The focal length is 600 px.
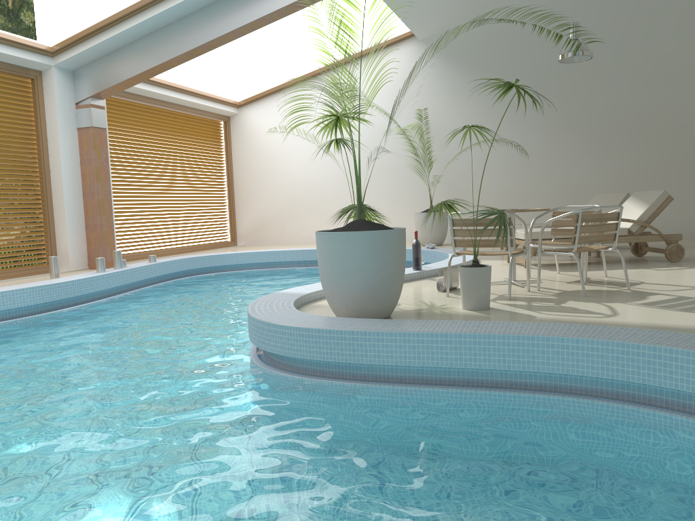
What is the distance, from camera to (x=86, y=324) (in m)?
6.05

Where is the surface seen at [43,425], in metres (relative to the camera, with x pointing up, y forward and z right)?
(-0.86, 3.15, -1.59)

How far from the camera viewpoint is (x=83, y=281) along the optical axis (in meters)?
7.40

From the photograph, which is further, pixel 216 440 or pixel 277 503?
pixel 216 440

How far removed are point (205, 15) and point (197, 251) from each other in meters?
5.52

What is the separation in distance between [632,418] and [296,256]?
8.41m

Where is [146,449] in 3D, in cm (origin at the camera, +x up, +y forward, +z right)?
(-87, 276, -92)

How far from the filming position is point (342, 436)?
282 centimetres

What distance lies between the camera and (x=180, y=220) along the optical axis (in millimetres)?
12507

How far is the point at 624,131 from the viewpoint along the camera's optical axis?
11.2m

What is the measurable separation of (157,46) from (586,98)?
7.73m

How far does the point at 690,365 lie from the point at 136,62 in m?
8.33

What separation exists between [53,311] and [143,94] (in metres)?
5.45

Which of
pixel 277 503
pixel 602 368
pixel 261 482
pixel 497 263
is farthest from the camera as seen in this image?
pixel 497 263

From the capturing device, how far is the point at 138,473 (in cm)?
250

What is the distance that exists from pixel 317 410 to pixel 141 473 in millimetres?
984

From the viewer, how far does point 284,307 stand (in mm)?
4516

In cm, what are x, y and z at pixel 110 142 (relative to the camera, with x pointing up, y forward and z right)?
(210, 1072, -421)

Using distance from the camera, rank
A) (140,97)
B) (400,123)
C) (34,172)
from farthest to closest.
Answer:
1. (400,123)
2. (140,97)
3. (34,172)

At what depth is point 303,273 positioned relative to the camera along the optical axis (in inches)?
392

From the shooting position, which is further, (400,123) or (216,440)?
(400,123)

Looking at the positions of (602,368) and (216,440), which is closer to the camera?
(216,440)

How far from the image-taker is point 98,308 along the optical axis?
280 inches
